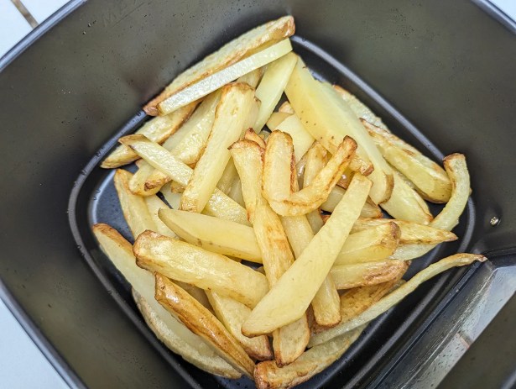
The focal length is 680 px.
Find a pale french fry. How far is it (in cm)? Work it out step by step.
Position in the image: (396, 296)
Endpoints: (309, 346), (482, 255)
Apparent span = √((482 - 309)² + (346 - 255)²) = 195 px
Actual span ≈ 8.8 cm
Distance from the camera = focal length × actual span / apparent span = 680 × 8.8 / 195 = 30.7 cm
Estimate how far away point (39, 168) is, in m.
0.320
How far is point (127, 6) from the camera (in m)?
0.324
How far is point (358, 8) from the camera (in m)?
0.351
